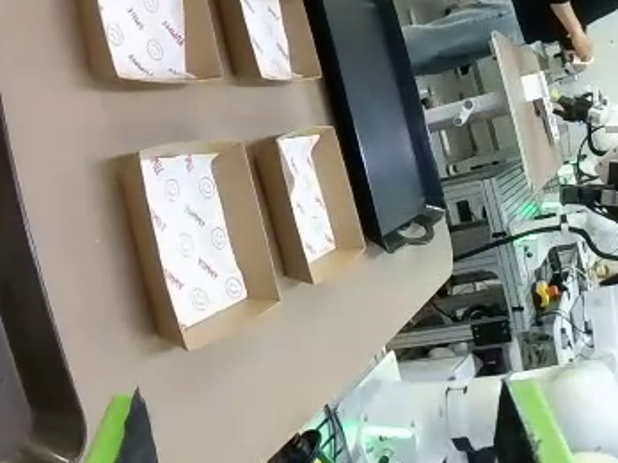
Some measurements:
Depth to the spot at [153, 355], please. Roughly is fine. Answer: I'd say 0.44 meters.
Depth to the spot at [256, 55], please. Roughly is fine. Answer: I'd say 0.62 meters.
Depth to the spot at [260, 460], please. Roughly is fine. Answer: I'd say 0.53 meters.
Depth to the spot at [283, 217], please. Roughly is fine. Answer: I'd say 0.61 meters.
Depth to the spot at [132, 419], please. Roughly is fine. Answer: I'd say 0.12 meters.
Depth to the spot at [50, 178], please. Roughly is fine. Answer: I'd say 0.39 meters.
